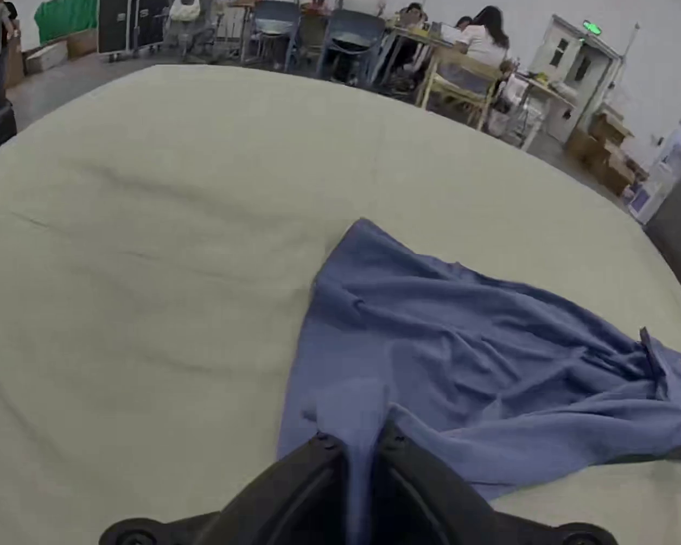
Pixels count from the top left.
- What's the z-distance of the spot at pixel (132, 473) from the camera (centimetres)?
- Its depth is about 14.7 centimetres.
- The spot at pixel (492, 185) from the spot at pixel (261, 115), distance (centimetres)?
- Around 48.5 centimetres, point to point.
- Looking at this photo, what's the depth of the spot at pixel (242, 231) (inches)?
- Estimated at 12.6 inches.
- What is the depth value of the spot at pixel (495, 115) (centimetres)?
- Looks like 284.3 centimetres.
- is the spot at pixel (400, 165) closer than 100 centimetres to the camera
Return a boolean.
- true
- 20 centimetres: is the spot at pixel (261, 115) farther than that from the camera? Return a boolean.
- true
